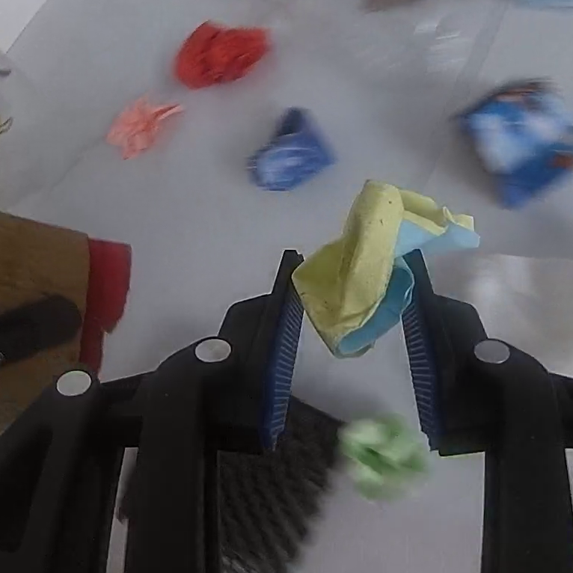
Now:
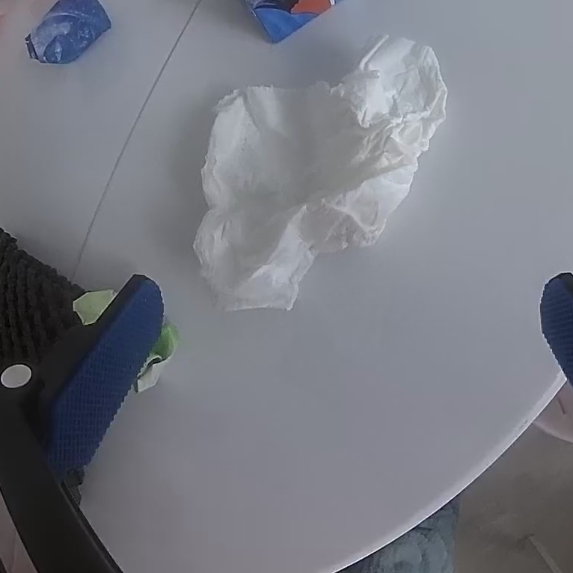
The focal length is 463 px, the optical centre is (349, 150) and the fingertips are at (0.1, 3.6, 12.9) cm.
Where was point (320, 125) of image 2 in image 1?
[564, 294]
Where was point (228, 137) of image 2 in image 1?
[485, 296]
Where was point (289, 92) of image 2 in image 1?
[534, 261]
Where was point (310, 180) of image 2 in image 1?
[554, 333]
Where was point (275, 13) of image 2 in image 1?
[519, 189]
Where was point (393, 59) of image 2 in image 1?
out of view
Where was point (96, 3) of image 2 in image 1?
[325, 139]
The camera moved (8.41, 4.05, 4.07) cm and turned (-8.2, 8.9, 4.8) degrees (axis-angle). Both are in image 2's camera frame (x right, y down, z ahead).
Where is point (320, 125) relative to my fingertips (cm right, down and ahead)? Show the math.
In image 1: (564, 294)
Lens distortion: too large to triangulate
Estimated depth ≈ 17.4 cm
Right of the camera = (x - centre x) * depth / focal length = (320 - 349) * 17.4 / 463 = -1.1 cm
Down from the camera = (y - centre y) * depth / focal length = (125 - 150) * 17.4 / 463 = -0.9 cm
From the fingertips = (right, down, depth) - fingertips = (-1.1, -0.9, 17.4) - (0.1, 3.6, 12.9) = (-1.2, -4.5, 4.5) cm
If I closed now, would that point be between the fingertips? no
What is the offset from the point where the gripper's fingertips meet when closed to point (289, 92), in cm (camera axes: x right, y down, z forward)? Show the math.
In image 1: (534, 261)
Lens distortion: too large to triangulate
Estimated depth ≈ 18.6 cm
Right of the camera = (x - centre x) * depth / focal length = (289 - 349) * 18.6 / 463 = -2.4 cm
Down from the camera = (y - centre y) * depth / focal length = (92 - 150) * 18.6 / 463 = -2.3 cm
From the fingertips = (right, down, depth) - fingertips = (-2.4, -2.3, 18.6) - (0.1, 3.6, 12.9) = (-2.5, -5.9, 5.7) cm
If I closed now, would that point be between the fingertips? no
